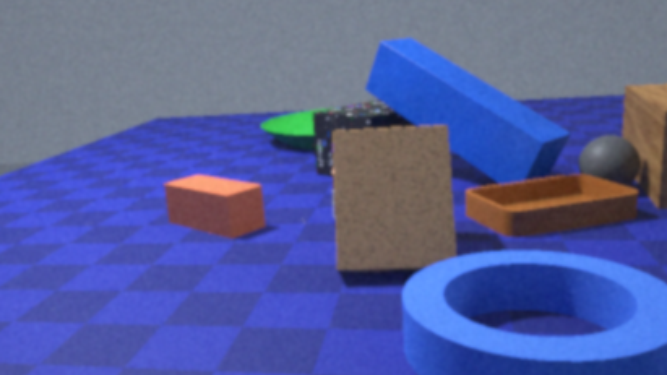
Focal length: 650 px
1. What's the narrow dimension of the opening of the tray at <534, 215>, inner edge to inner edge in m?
0.06 metres
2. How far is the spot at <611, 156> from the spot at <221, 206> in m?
0.28 metres
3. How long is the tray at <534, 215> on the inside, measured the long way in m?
0.09 metres
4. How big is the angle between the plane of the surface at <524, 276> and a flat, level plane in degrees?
90°
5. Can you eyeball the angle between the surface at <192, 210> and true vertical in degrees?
0°
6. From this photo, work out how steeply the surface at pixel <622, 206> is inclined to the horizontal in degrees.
90°
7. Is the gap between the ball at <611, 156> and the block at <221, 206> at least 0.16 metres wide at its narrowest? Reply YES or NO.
YES
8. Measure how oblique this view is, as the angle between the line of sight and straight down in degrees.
76°
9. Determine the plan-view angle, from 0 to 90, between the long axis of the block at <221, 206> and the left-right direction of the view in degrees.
41°
